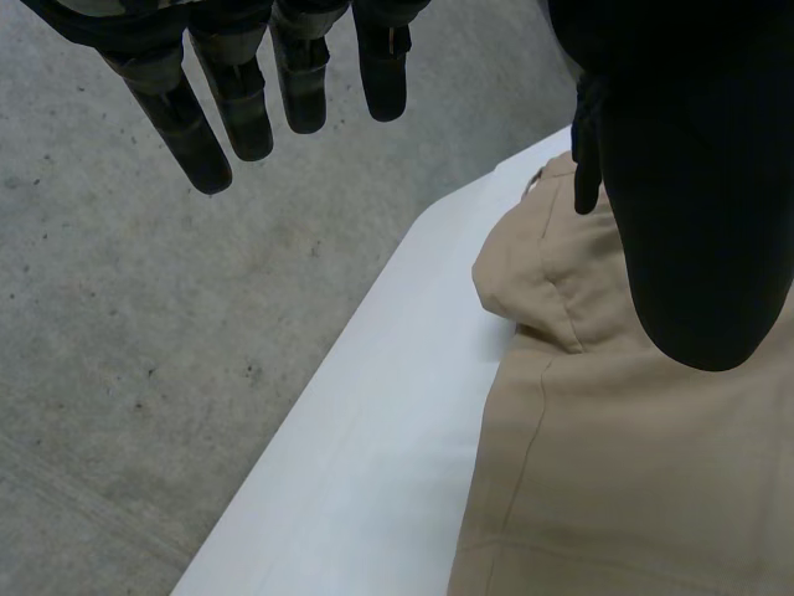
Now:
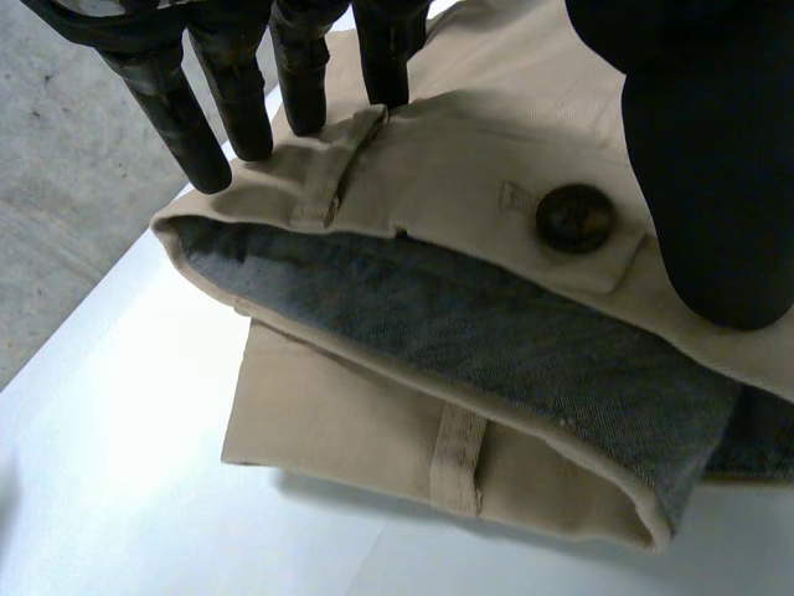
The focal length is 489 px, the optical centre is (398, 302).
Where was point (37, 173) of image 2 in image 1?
[136, 462]
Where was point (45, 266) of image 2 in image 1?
[136, 560]
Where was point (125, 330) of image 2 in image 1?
out of view
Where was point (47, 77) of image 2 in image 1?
[151, 371]
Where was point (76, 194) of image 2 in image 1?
[169, 475]
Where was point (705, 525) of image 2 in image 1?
out of view
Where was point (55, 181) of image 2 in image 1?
[151, 467]
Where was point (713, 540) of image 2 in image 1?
out of view
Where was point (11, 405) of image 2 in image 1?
out of view
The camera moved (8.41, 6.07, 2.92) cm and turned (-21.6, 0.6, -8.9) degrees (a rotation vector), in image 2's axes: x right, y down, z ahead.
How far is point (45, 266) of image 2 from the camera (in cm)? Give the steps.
Same point in image 1: (136, 560)
Lens distortion: small
Without the rotation = (136, 560) rotated by (21.6, -0.6, 8.9) degrees = (136, 318)
Disparity in x = 136 - 45 = 91 px
Pixels from centre = 136 - 398 = -262 px
Depth = (focal length * move right - pixels from centre * move ahead) / disparity = (489 * 8.41 - (-262) * 2.92) / 91 = (4112.49 - (-765.04)) / 91 = 4877.53 / 91 = 53.6 cm
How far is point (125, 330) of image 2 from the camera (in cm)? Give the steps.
Same point in image 1: out of view, so can't triangulate
Estimated depth: about 48.4 cm
